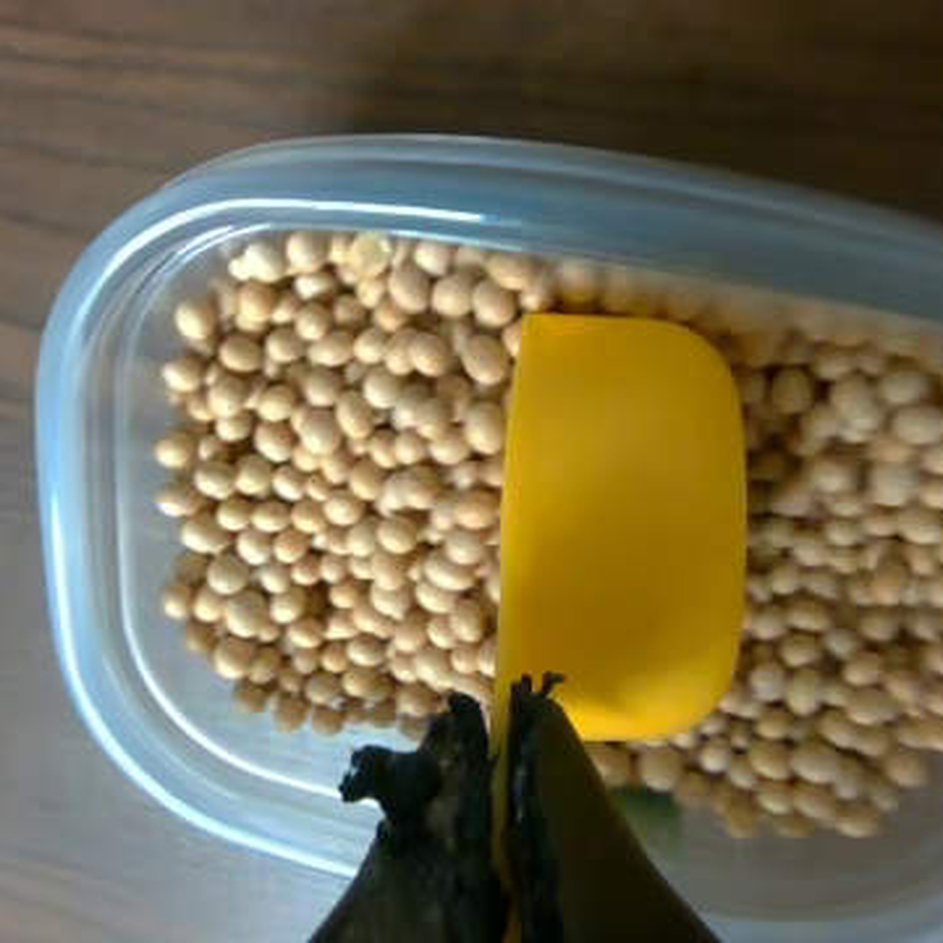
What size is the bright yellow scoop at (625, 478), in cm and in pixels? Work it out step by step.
True size ≈ 5.9 cm
Endpoints: (615, 738), (632, 319)
Apparent size = sqrt((632 - 615)^2 + (738 - 319)^2) = 419 px
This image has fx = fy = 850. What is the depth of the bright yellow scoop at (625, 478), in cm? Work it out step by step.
Depth = focal length * true size / apparent size = 850 * 5.9 / 419 = 12.0 cm
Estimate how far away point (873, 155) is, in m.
0.16
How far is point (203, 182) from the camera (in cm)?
11.2
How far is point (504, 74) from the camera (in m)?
0.17
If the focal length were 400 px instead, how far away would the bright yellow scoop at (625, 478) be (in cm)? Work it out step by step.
Depth = focal length * true size / apparent size = 400 * 5.9 / 419 = 5.6 cm
